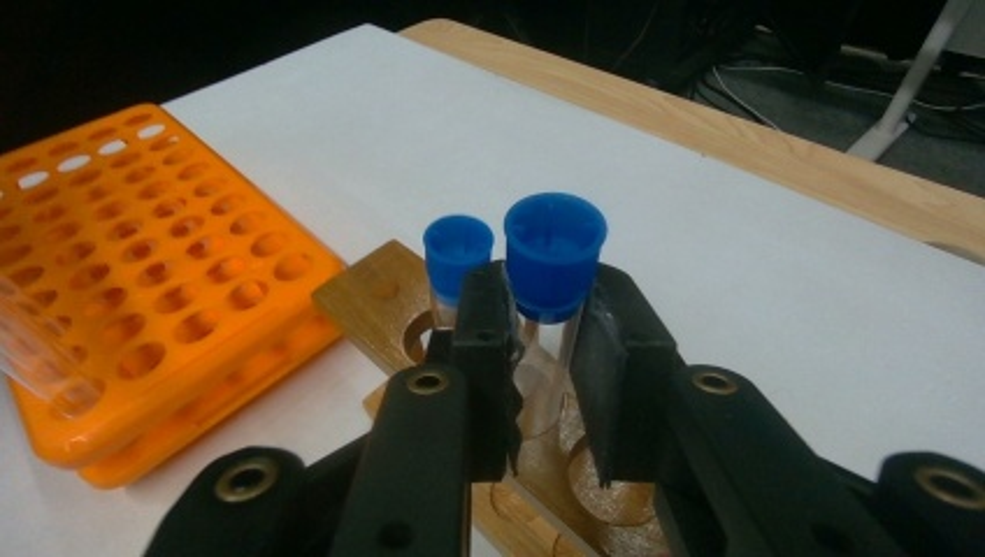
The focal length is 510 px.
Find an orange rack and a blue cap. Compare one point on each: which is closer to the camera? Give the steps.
Orange rack: pixel (161, 270), depth ~ 23.2 cm
Blue cap: pixel (556, 223), depth ~ 7.0 cm
Compare the depths: 7.0 < 23.2
Answer: blue cap
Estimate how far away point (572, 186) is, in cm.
33.0
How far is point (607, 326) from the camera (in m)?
0.075
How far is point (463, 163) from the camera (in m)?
0.356
